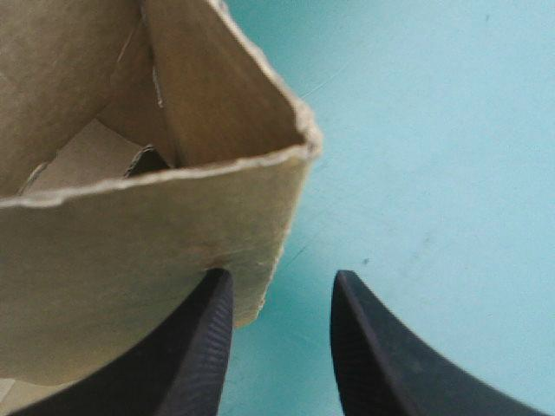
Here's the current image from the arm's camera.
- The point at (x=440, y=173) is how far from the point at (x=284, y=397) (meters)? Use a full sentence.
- Between the point at (x=284, y=397) and the point at (x=440, y=173), the distance is 0.156 meters.
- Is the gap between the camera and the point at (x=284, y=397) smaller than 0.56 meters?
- yes
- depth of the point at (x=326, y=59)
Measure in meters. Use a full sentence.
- The depth of the point at (x=326, y=59) is 0.273 meters.
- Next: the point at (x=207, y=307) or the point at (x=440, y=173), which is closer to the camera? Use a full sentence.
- Of the point at (x=207, y=307) and the point at (x=440, y=173), the shallower in depth is the point at (x=207, y=307).
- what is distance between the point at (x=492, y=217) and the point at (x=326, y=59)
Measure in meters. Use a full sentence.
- From the point at (x=492, y=217) to the point at (x=326, y=59) it is 0.137 meters.
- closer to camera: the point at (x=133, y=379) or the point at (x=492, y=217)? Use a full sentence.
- Of the point at (x=133, y=379) and the point at (x=492, y=217), the lower depth value goes to the point at (x=133, y=379).
